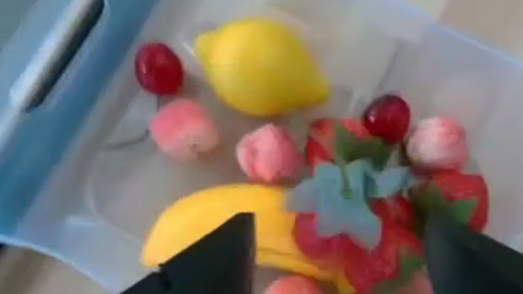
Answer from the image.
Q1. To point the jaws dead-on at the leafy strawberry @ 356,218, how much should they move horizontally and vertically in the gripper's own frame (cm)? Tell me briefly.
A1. Go 1.1 cm to the right and 2.8 cm down.

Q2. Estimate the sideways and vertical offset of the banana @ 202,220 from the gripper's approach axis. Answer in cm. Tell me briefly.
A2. You'd move 5.0 cm to the left and 3.6 cm down.

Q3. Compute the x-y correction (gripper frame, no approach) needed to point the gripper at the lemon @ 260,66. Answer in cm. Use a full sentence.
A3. Move the gripper 2.7 cm to the left and 2.2 cm up.

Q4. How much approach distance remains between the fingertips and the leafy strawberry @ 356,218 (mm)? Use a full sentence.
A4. Only counting the approach direction, the leafy strawberry @ 356,218 is forward of the fingertip plane by 60 mm.

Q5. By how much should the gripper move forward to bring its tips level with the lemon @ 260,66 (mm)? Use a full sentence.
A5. Projected onto the approach axis, the distance from the fingertips to the lemon @ 260,66 comes to 104 mm.

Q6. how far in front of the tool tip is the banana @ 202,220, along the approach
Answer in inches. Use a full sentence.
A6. The forward distance from the fingertips along the approach axis to the banana @ 202,220 is 2.9 in.

